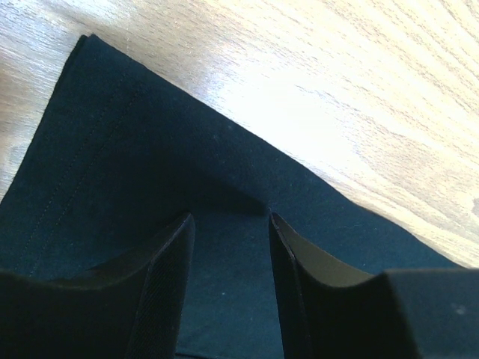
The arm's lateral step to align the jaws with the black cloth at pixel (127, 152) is 1.7 in left.
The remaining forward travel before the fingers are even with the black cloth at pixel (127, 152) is 0.4 in.
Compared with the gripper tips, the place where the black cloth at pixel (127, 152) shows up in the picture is higher.
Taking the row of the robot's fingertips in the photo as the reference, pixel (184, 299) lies below it.
